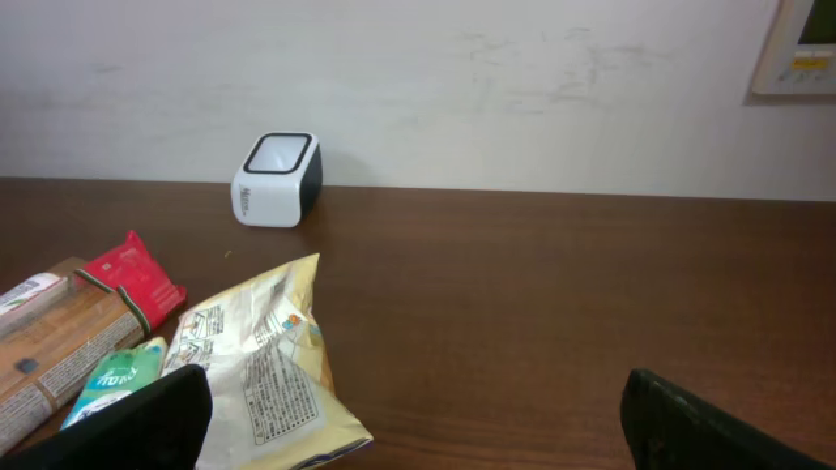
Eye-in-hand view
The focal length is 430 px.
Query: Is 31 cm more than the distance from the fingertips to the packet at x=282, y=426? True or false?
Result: True
